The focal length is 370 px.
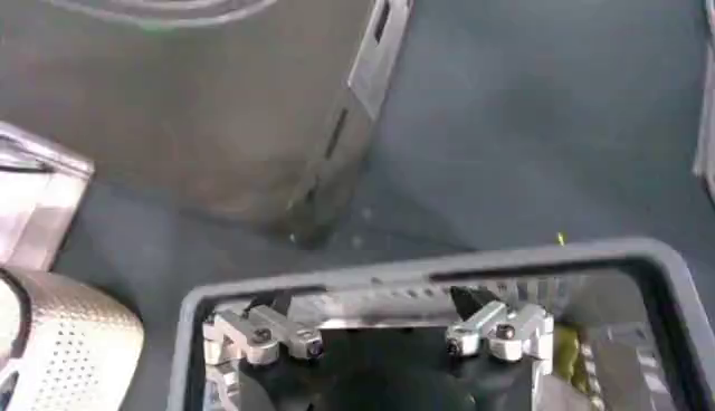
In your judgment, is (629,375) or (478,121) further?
(478,121)

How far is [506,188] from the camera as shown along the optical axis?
46.6 centimetres

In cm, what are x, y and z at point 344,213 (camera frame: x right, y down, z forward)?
(-2.0, 0.5, 54.4)

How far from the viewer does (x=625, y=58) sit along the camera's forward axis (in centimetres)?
45.0

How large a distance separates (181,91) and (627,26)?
1.723 ft

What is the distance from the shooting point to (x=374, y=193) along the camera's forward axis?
0.534m

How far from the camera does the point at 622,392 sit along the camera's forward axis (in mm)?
281

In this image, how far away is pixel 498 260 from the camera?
25.7 cm

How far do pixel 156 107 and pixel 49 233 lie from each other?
2.315 ft

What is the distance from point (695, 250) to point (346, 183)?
398mm

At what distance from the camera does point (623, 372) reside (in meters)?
0.274

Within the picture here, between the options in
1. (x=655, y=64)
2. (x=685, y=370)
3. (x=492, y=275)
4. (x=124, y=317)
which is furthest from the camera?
(x=124, y=317)

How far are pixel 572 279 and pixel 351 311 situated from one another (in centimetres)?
20.3

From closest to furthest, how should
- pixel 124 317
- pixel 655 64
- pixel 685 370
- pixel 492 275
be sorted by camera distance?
pixel 685 370 < pixel 492 275 < pixel 655 64 < pixel 124 317

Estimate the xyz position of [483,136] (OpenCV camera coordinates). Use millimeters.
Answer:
(167, -98, 494)

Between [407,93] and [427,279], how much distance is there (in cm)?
35.8

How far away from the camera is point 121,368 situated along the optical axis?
2.029ft

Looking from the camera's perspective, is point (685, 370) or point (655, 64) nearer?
point (685, 370)

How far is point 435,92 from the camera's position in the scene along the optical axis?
537 millimetres

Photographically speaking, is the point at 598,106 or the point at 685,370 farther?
the point at 598,106

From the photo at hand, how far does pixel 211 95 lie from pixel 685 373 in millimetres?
397

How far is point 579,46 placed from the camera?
47.4 cm

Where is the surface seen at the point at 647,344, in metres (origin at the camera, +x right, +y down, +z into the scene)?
(0.181, 0.084, 0.229)
